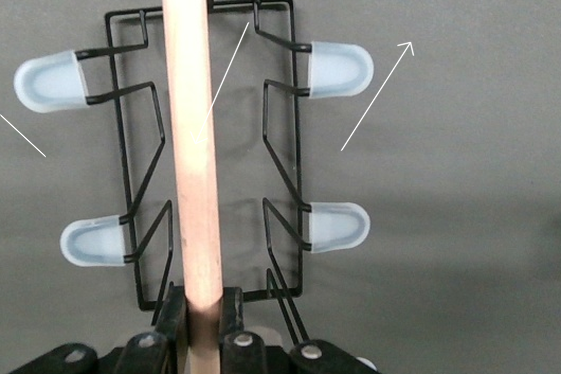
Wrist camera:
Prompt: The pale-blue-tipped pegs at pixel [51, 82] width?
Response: 0.025 metres

